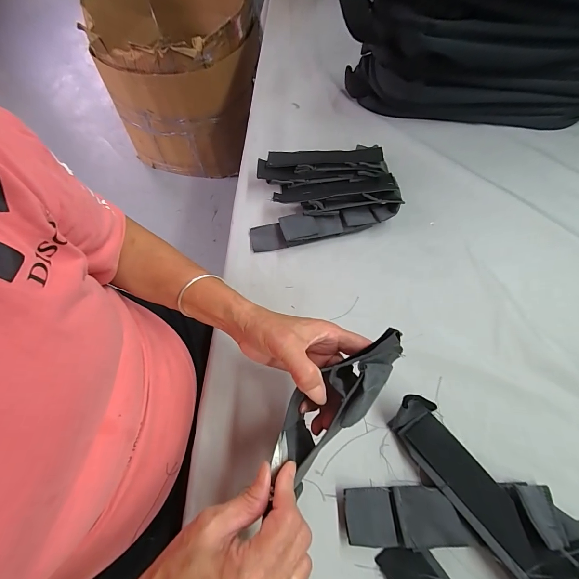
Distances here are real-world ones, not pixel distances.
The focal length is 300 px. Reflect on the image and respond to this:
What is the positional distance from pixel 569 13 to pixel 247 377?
2.277 feet

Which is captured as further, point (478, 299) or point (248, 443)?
point (478, 299)

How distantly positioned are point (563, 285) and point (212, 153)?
1.49 m

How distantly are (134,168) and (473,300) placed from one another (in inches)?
75.37

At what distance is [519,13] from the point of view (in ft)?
1.41

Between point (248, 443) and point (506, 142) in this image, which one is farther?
point (506, 142)

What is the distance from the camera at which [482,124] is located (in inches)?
22.69

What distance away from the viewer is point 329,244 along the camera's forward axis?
454 millimetres

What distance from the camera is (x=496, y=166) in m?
0.56

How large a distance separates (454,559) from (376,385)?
192mm

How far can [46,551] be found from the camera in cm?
21.3

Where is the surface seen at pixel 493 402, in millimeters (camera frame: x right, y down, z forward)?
(234, 130, 359)

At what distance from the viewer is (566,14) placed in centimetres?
43.2

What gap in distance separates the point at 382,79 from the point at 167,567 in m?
0.72

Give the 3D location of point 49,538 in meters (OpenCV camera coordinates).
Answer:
(-0.169, 0.174, 0.209)

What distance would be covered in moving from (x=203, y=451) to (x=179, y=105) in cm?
137.9

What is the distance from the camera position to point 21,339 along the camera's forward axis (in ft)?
0.56

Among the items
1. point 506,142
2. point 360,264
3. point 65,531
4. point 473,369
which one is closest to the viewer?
point 65,531

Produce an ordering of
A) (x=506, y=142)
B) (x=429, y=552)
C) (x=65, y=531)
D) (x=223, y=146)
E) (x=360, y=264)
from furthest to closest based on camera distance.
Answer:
(x=223, y=146), (x=506, y=142), (x=360, y=264), (x=429, y=552), (x=65, y=531)

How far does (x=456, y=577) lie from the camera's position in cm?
28.1

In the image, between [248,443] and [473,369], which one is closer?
[248,443]

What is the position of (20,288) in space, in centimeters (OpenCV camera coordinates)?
(-15.6, -0.1, 16.6)

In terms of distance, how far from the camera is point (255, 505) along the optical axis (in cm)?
22.4
